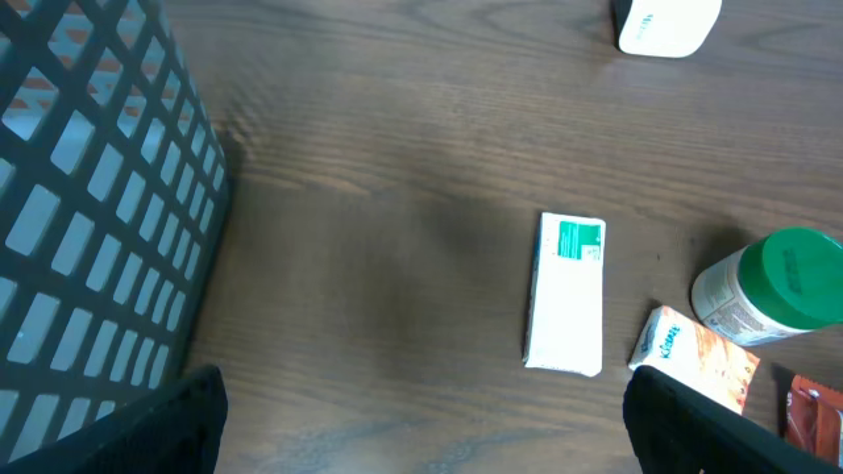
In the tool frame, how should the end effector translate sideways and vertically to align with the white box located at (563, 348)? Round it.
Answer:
It's 0.10 meters to the right and 0.13 meters down.
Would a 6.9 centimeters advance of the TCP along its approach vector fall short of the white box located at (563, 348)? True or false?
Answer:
true
